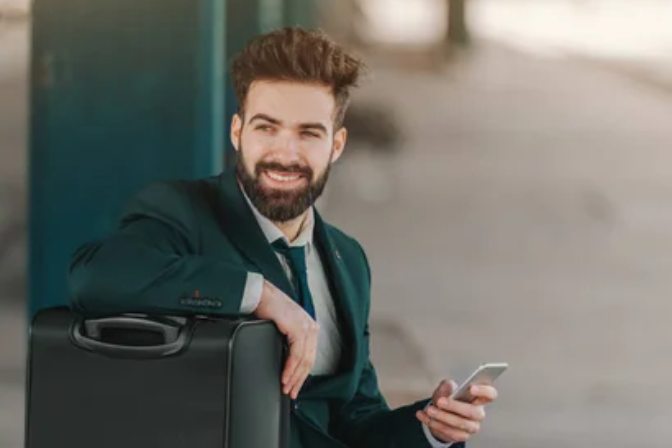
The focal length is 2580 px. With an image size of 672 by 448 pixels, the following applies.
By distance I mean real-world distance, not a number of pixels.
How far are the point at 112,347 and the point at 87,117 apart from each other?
105 inches

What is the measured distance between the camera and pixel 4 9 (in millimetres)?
74027

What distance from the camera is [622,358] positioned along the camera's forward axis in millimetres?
12731

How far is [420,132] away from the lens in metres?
35.9

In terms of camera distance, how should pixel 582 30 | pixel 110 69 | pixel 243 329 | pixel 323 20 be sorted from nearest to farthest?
pixel 243 329 < pixel 110 69 < pixel 323 20 < pixel 582 30

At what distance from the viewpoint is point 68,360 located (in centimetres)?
366

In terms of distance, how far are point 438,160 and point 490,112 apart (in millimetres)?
11195

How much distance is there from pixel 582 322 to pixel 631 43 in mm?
58927

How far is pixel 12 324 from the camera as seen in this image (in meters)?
13.2

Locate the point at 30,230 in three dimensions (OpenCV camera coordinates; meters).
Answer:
(-0.77, 0.02, 6.46)

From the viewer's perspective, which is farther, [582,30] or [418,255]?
[582,30]

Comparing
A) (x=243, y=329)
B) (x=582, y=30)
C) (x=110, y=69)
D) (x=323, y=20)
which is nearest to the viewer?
(x=243, y=329)

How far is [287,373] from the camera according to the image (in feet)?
12.2

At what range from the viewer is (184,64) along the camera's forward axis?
6.23 metres

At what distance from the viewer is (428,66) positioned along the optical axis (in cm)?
5575

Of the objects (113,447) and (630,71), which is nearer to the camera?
(113,447)

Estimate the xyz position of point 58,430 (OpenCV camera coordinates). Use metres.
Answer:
(-0.40, 0.30, 3.70)

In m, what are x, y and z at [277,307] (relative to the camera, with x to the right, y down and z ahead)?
(-0.08, 0.12, 3.76)

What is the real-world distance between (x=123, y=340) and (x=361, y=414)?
67cm

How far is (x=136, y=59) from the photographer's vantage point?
621 centimetres

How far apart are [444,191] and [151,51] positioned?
18.9m

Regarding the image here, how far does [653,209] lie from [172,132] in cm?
1735

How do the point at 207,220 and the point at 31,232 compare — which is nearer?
the point at 207,220
